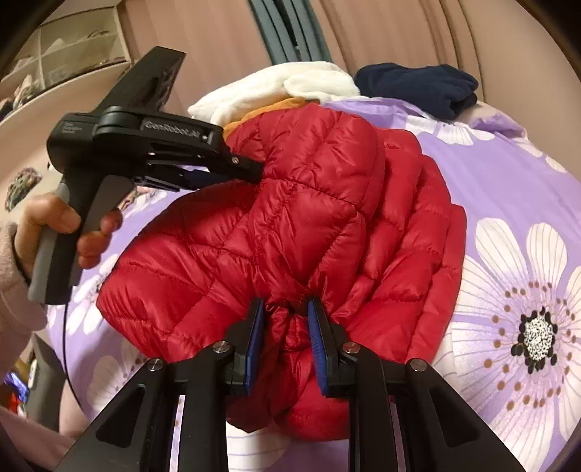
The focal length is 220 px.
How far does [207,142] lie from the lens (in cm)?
10.9

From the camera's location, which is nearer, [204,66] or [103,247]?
[103,247]

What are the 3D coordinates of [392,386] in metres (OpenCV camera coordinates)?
(0.036, 0.049, 0.062)

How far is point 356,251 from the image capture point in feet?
0.377

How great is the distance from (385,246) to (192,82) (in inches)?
68.15

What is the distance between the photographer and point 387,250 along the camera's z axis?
0.124 m

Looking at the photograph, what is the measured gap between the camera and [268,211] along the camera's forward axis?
125mm

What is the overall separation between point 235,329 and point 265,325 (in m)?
0.022

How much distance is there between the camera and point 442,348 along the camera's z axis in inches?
3.91

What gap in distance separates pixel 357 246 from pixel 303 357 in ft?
0.213

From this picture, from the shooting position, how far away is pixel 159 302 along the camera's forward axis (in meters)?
0.103

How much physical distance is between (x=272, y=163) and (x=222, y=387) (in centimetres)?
12.9

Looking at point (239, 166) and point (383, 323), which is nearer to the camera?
point (383, 323)

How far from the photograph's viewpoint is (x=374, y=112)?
42.7 centimetres

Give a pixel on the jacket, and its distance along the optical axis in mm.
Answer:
(309, 217), 111 mm

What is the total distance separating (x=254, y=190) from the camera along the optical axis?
151mm

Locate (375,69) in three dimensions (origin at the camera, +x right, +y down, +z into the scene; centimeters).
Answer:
(22.8, -47.9, 42.1)
